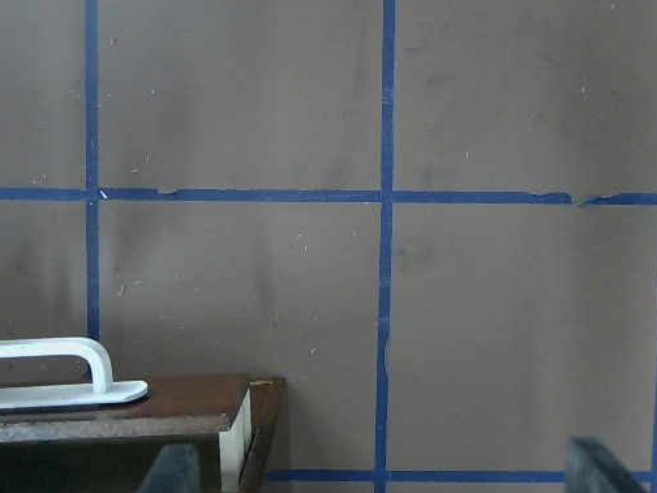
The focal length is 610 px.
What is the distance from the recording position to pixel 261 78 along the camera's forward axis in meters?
0.49

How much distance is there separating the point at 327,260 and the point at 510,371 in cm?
18.0

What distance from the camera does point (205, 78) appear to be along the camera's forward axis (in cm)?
49.0

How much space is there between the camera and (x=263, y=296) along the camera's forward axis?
505 mm

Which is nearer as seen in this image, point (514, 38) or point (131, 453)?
point (131, 453)

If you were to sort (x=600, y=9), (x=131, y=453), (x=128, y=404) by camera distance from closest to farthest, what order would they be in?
(x=131, y=453) → (x=128, y=404) → (x=600, y=9)

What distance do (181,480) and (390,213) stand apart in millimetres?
385

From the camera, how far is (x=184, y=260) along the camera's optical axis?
0.50 meters

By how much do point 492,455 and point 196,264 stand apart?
29.8 centimetres

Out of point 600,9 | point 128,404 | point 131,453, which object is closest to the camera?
point 131,453

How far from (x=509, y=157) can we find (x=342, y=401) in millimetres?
246

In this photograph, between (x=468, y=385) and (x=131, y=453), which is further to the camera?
(x=468, y=385)

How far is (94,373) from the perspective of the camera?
0.39m

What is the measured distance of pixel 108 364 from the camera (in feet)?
1.32

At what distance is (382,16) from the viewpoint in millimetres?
486

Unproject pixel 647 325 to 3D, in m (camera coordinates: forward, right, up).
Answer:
(0.507, 0.268, -0.066)

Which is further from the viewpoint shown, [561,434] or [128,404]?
[561,434]

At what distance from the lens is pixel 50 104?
1.612 ft

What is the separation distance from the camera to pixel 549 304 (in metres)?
0.51

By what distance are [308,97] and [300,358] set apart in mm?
216

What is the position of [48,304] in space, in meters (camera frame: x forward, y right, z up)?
(0.504, -0.232, -0.048)

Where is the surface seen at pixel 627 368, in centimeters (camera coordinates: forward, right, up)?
(51.0, 25.2, -10.3)

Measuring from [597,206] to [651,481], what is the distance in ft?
0.79
